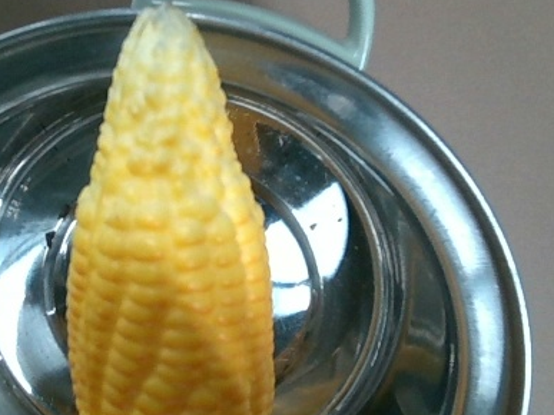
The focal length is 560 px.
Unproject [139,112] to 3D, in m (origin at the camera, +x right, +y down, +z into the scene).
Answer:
(-0.026, -0.018, 0.101)

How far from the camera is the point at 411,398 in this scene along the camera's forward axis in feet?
0.653

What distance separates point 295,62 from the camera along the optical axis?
13.7 centimetres

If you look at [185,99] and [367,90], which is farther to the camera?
[367,90]

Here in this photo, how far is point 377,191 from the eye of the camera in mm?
176

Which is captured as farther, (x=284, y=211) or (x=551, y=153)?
(x=551, y=153)

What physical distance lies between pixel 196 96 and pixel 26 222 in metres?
0.151

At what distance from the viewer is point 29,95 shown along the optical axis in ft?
0.529

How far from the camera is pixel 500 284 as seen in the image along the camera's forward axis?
164 mm

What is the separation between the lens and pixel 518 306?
166 mm

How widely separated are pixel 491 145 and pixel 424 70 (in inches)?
2.11

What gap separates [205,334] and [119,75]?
0.052 metres

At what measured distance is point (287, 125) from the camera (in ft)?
0.518

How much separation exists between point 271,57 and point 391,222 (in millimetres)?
81

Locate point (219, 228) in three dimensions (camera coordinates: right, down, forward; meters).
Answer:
(-0.011, 0.004, 0.104)

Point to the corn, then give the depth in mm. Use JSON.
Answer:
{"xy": [171, 294], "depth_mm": 101}

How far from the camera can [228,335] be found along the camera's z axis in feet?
0.351

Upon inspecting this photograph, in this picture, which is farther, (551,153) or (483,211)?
(551,153)
